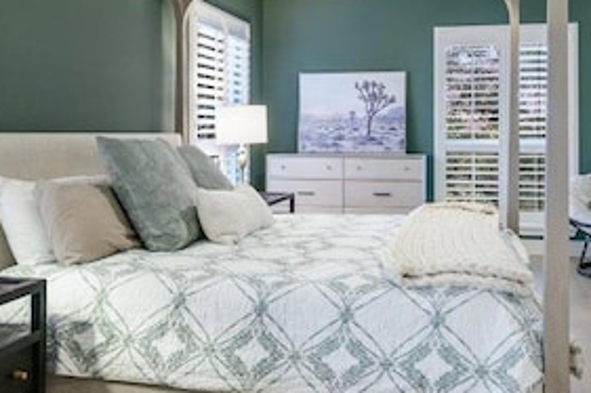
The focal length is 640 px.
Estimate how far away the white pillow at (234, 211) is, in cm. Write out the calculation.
Edge pixels: (197, 213), (272, 213)
Actual span: about 33.6 cm
Span in the image = 272 - 197 = 75 px
Depth = focal length * actual span / span in the image = 640 * 33.6 / 75 = 286.7 cm
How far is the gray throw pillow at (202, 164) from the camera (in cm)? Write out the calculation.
Edge pixels: (185, 144), (217, 189)
Actual span: about 28.8 cm
Span in the image = sqrt((217 - 185)^2 + (189 - 144)^2) = 55 px
Depth = focal length * actual span / span in the image = 640 * 28.8 / 55 = 335.1 cm
